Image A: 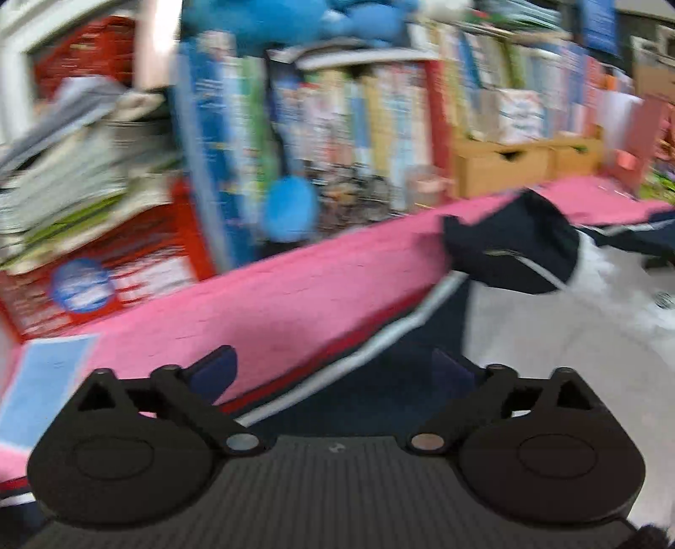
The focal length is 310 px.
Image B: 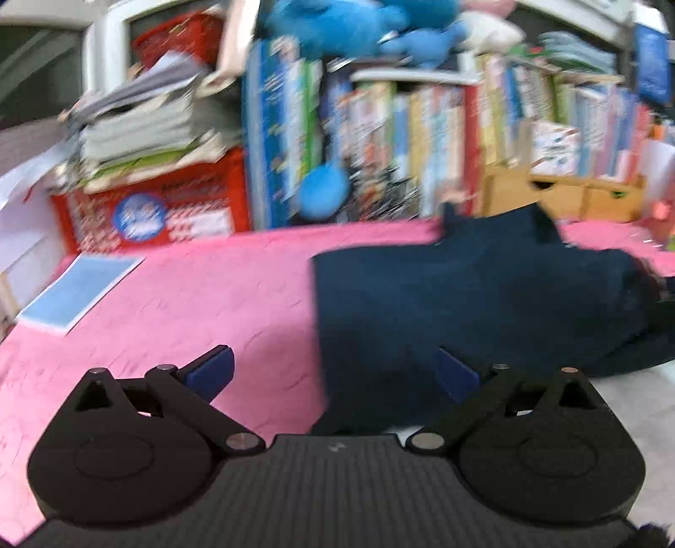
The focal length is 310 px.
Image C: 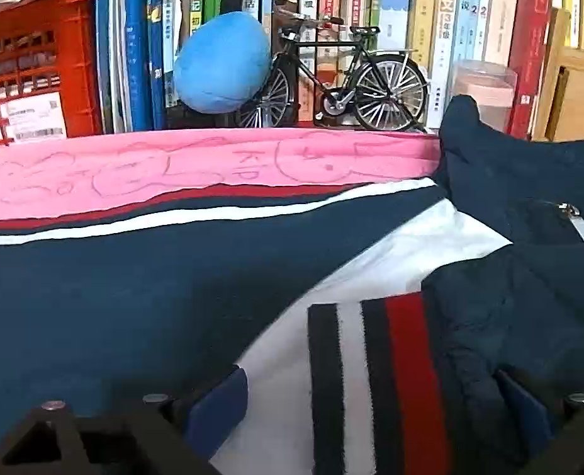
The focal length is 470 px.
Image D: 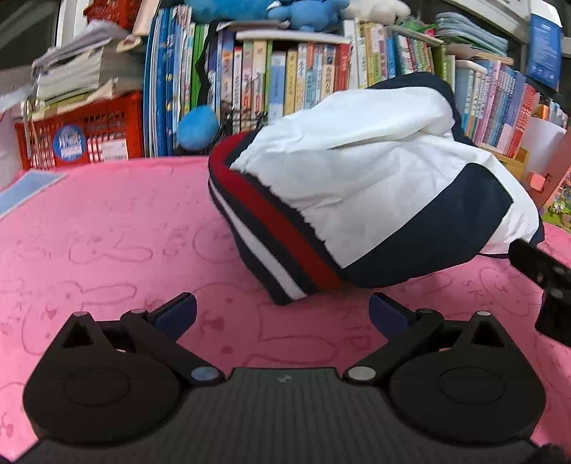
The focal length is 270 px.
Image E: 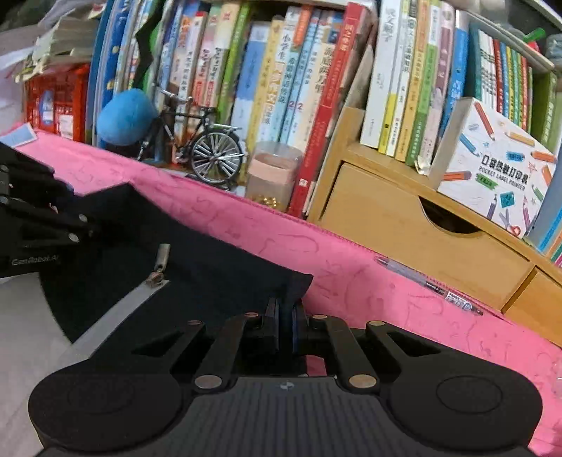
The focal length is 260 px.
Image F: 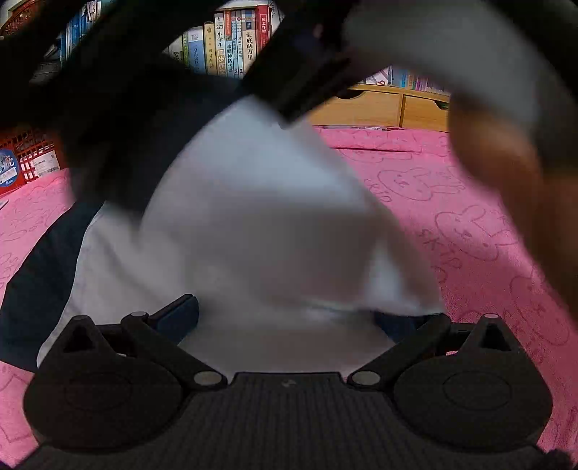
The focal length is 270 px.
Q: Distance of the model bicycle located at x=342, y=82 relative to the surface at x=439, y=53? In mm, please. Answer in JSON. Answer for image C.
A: {"result_mm": 86}
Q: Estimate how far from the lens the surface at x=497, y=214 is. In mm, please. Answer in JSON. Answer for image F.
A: {"result_mm": 233}
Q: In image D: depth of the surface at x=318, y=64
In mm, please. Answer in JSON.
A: {"result_mm": 395}
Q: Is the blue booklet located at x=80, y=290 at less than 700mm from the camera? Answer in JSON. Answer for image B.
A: {"result": true}
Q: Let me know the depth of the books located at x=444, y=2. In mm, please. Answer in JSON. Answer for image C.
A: {"result_mm": 333}
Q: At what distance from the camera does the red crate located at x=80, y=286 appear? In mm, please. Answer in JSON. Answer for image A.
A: {"result_mm": 291}
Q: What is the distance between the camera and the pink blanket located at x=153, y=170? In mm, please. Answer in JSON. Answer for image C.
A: {"result_mm": 307}
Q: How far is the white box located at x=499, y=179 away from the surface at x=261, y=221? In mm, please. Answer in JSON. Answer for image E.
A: {"result_mm": 220}
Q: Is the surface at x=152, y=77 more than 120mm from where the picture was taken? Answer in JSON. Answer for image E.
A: {"result": true}
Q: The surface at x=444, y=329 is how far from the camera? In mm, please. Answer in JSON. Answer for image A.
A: {"result_mm": 234}
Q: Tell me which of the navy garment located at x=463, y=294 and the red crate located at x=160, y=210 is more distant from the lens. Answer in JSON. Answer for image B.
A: {"result": "red crate"}
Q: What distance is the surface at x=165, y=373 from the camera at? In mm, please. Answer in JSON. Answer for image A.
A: {"result_mm": 87}
